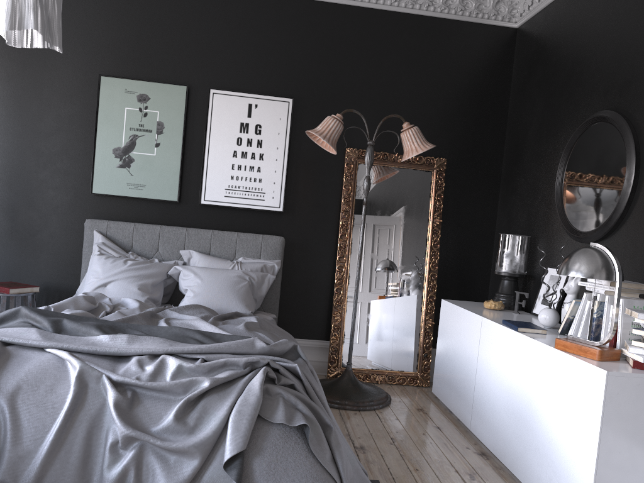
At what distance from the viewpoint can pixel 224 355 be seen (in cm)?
293

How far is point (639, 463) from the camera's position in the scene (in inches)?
103

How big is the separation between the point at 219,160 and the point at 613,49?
3278 millimetres

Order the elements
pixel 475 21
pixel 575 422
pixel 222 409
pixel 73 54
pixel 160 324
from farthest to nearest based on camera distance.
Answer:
pixel 475 21 → pixel 73 54 → pixel 160 324 → pixel 575 422 → pixel 222 409

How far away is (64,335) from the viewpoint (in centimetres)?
300

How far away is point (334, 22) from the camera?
5.24 meters

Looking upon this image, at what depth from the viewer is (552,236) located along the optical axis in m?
4.43

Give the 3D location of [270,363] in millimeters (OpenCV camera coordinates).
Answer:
(-262, 562, 2820)

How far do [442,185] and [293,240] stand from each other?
1528 mm

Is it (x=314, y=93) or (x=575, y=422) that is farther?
(x=314, y=93)

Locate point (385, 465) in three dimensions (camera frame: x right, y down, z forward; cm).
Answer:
(39, 131, 343)

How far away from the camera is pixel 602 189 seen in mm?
3778

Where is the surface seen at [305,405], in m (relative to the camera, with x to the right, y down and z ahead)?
(-0.08, 0.77, 2.81)

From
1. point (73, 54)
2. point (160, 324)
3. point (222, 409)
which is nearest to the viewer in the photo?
point (222, 409)

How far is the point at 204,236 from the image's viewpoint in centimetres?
507

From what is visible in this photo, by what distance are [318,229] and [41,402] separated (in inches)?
126

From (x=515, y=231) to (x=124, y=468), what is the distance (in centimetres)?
391

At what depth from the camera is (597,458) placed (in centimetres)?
259

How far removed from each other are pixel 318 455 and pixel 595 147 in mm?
2863

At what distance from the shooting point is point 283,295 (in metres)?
5.34

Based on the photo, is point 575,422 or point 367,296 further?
point 367,296

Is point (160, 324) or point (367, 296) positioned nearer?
point (160, 324)

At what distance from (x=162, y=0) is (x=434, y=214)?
126 inches
